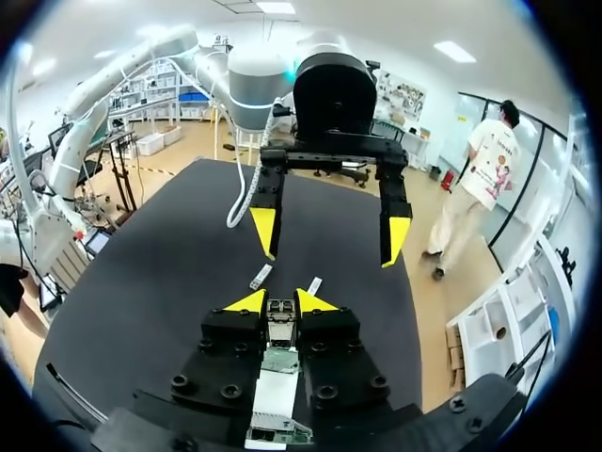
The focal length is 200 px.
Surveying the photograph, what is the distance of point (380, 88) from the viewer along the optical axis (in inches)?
121.03

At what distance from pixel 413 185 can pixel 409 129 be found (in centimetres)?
168.3

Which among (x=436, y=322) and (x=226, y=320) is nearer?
(x=226, y=320)

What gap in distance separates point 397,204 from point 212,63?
43.8 centimetres

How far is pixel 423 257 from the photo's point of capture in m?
1.522

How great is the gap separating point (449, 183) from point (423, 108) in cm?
170.5

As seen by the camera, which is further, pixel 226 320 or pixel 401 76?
pixel 401 76

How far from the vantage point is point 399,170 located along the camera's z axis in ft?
0.491

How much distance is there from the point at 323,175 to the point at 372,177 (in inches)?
33.24

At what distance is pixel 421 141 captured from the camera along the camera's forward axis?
3497 mm

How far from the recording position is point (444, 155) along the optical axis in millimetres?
3473

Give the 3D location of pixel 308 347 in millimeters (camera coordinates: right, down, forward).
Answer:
(8, 50, 66)

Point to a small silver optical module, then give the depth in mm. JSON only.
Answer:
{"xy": [261, 277], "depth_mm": 334}

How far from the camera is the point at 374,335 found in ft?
0.898

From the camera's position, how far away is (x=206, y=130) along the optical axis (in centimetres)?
320.5

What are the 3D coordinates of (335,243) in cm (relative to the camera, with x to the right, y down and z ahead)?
(10.7, 5.5, 43.8)

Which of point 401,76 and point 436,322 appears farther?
point 401,76

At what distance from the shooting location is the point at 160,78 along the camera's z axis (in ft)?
9.875
